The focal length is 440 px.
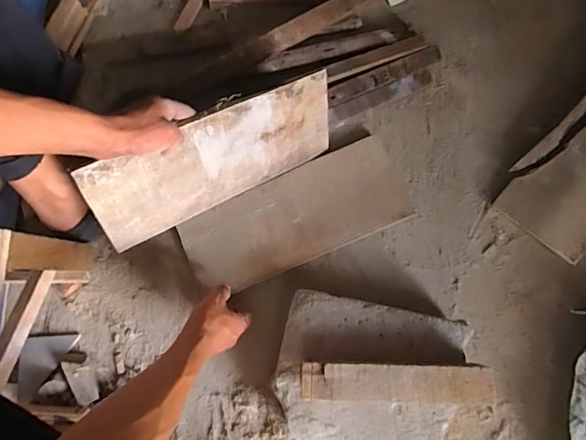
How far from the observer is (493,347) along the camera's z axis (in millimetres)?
670

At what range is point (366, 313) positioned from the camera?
611 millimetres

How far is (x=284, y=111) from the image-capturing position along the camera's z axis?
24.33 inches

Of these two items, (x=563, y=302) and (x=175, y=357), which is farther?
(x=563, y=302)

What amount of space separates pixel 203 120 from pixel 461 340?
0.453 m

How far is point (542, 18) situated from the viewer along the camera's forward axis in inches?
30.08

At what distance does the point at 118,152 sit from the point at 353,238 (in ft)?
1.204

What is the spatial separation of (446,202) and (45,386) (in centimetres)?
66.3

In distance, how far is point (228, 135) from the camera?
0.586m

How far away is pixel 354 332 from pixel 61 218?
439mm

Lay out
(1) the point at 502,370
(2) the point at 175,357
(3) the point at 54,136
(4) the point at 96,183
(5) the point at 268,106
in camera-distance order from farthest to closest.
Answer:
(1) the point at 502,370 > (5) the point at 268,106 > (4) the point at 96,183 > (2) the point at 175,357 > (3) the point at 54,136

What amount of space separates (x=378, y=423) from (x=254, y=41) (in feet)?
1.909

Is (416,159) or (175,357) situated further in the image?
(416,159)

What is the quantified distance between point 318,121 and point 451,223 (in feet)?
0.879

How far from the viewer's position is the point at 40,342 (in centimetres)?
66.0

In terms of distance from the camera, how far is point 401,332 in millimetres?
605

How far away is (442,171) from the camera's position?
0.723 meters

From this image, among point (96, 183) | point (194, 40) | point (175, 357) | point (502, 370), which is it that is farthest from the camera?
point (194, 40)

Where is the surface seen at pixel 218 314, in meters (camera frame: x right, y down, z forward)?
(-0.093, 0.118, 0.552)

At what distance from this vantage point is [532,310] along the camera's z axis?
0.678 metres

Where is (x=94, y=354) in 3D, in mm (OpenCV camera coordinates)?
(-297, 201, 657)

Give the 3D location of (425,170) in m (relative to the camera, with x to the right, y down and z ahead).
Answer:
(0.218, -0.081, 0.724)

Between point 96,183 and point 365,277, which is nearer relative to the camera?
point 96,183
